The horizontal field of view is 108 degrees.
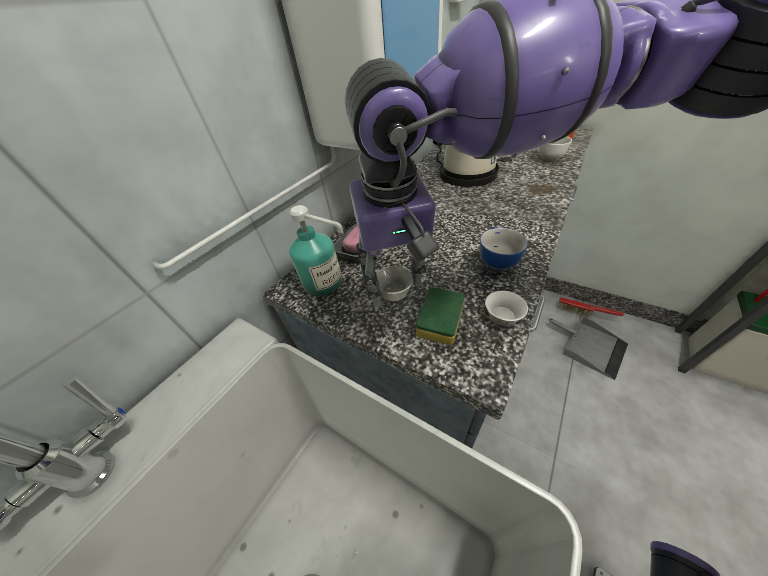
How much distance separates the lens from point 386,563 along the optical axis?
514mm

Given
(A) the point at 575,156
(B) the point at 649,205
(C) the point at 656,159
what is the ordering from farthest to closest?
(B) the point at 649,205 → (C) the point at 656,159 → (A) the point at 575,156

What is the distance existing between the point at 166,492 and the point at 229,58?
63.6cm

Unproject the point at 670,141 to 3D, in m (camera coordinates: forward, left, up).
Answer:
(1.001, -1.018, 0.521)

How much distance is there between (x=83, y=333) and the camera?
36.9 cm

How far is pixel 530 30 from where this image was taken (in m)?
0.21

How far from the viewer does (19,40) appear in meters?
0.26

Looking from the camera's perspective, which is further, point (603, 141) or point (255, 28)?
point (603, 141)

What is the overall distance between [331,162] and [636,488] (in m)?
1.44

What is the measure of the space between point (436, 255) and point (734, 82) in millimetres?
442

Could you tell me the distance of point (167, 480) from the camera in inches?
15.83

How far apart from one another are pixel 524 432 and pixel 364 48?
1.32 meters

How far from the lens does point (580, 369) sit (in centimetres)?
130.0

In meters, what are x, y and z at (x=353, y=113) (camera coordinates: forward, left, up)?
(0.238, 0.026, 0.147)

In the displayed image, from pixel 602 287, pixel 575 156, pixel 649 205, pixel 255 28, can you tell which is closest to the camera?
pixel 255 28

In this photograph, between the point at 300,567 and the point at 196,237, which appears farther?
the point at 300,567

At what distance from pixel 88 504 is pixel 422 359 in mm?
471

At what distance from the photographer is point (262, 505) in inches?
23.31

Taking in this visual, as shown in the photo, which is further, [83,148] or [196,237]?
[196,237]

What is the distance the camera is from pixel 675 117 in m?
0.96

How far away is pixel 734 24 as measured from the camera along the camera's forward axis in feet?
0.75

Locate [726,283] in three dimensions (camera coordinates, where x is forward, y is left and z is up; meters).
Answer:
(1.153, -1.402, 0.018)

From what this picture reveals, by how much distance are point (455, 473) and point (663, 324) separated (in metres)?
1.65
